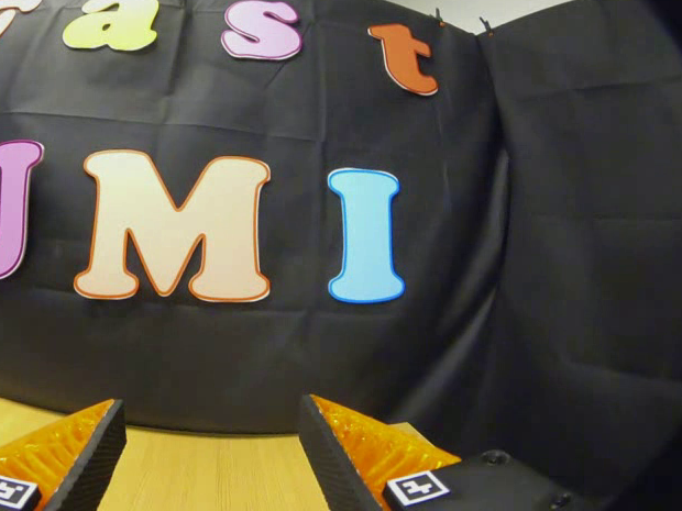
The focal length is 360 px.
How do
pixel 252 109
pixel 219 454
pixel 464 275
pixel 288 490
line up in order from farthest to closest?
pixel 464 275
pixel 252 109
pixel 219 454
pixel 288 490

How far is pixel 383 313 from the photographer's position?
759 millimetres

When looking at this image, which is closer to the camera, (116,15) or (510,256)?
(116,15)

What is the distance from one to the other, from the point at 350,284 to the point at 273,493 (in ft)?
1.59

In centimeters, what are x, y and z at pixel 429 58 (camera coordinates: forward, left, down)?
(90.1, -33.0, -64.8)

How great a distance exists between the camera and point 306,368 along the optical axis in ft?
2.26

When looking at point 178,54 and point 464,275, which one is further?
point 464,275

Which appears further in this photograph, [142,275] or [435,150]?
[435,150]

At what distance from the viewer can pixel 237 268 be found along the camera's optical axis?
2.059ft

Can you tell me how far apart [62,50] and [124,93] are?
23.9 centimetres

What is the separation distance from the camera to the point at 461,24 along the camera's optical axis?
1.18 metres

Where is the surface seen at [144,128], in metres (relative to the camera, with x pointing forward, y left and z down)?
(0.559, 0.360, -0.287)

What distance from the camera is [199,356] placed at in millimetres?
600

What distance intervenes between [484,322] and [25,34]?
149.5 centimetres

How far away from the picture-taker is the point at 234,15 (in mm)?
661

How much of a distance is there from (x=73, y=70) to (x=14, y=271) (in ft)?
1.67

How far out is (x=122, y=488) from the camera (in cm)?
37.5

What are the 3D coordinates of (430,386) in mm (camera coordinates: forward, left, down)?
(883, -269, 388)

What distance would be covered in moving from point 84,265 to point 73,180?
18.5 centimetres

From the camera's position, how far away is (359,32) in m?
0.81

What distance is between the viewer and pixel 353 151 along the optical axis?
2.496 feet

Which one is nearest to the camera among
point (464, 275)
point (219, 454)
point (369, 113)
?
point (219, 454)

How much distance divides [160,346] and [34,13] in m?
1.01
